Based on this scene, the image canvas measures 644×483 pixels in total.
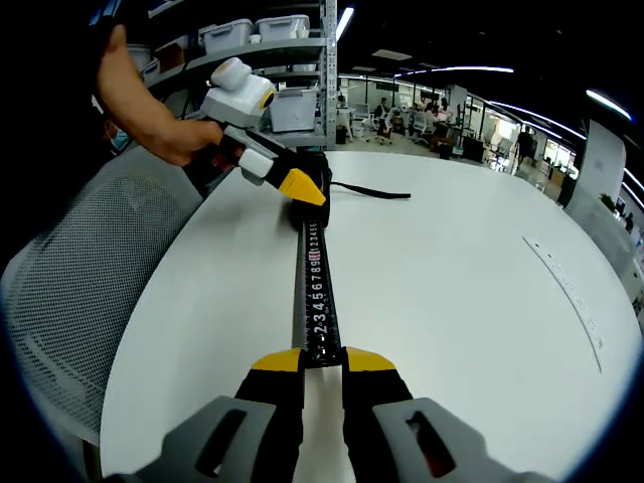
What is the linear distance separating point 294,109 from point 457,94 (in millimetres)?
5686

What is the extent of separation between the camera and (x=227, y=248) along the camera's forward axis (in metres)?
0.238

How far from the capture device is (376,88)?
4676 mm

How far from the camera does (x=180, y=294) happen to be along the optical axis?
0.180 m

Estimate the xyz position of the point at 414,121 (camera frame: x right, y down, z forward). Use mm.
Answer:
(2106, -3049, 4116)

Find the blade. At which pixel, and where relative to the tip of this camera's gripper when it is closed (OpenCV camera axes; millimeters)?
[317,281], offset (-11, -36, 38)

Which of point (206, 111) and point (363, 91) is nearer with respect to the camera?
point (206, 111)

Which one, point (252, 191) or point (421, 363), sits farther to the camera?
point (252, 191)

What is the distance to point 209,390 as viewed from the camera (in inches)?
4.39

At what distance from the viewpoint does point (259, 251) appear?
0.767ft

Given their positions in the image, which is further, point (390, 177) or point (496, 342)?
point (390, 177)

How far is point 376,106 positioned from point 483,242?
20.631 ft

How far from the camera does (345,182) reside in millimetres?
386

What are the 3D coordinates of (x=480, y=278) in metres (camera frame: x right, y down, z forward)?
(0.177, 0.034, 0.196)

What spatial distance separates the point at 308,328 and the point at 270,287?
77 mm

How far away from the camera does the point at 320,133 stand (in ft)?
3.435

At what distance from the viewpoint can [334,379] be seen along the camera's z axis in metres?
0.127

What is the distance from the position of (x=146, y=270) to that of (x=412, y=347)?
0.334 metres
